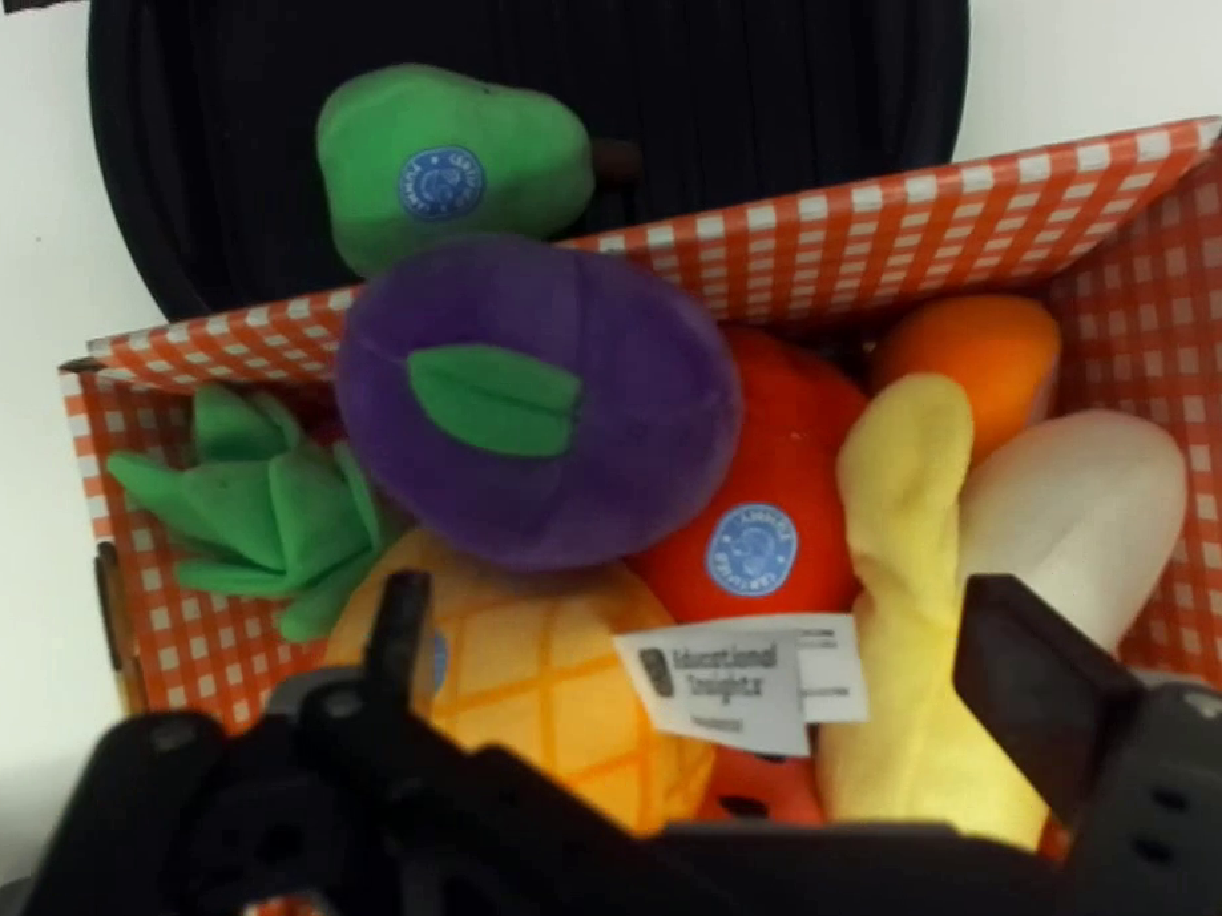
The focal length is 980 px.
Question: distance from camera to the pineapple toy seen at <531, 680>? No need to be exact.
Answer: about 0.20 m

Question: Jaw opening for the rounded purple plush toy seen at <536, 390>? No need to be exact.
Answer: about 0.08 m

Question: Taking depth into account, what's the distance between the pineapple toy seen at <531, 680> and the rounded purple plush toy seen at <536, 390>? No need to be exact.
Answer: about 0.06 m

